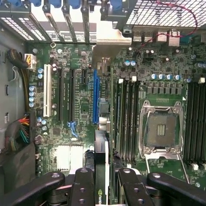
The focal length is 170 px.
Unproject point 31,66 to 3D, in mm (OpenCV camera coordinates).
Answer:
(-112, -57, 258)

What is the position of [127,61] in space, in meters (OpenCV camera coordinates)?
(0.040, -0.069, 0.285)

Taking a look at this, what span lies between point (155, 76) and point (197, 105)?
0.094 metres

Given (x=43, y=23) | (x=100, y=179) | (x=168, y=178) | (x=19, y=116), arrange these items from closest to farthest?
(x=168, y=178)
(x=100, y=179)
(x=43, y=23)
(x=19, y=116)

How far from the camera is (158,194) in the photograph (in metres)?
0.095

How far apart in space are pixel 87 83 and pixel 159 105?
0.131m

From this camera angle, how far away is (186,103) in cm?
30.2

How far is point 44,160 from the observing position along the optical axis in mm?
289

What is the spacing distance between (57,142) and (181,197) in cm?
23.6

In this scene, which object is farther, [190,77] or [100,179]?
[190,77]

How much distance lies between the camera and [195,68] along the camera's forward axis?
0.300 m

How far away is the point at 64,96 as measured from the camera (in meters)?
0.285

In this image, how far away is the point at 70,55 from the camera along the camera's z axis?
11.18 inches

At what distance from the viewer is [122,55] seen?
29.0 cm

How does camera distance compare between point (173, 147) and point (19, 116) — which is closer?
point (19, 116)

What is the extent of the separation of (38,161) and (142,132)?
0.189m

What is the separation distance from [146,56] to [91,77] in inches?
3.97

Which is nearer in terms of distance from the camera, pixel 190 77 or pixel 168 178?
pixel 168 178

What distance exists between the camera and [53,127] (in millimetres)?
287

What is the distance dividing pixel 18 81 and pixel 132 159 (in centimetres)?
23.2

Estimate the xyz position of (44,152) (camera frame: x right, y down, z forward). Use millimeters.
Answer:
(-102, 87, 288)

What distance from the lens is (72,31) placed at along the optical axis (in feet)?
0.750

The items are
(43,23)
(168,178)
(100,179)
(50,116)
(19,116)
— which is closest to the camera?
(168,178)
